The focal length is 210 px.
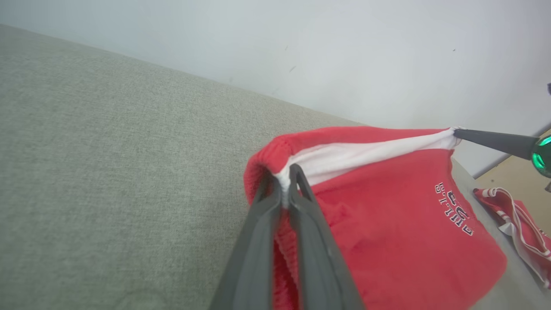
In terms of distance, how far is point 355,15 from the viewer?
0.42m

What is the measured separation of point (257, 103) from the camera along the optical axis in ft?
0.96

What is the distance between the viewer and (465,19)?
0.47m

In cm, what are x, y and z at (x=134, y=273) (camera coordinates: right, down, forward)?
(-7.4, 5.7, 10.4)

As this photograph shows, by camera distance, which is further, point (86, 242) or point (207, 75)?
point (207, 75)

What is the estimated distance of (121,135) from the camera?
0.15 metres

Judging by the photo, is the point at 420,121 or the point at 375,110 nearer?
the point at 375,110

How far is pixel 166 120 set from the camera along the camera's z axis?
186 millimetres

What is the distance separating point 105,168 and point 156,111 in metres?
0.08

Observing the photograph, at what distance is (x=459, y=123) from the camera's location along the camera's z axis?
744 mm

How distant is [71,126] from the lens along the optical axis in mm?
142

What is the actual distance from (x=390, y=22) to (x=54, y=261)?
0.61 metres

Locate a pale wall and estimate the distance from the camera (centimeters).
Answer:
(344, 52), 47.4 centimeters

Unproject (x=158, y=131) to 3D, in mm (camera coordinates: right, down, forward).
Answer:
(-100, -27, 174)

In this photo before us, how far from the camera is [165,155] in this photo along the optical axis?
160 millimetres

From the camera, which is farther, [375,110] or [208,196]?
[375,110]

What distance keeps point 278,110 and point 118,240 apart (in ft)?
0.81

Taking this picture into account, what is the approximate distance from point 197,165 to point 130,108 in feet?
0.27
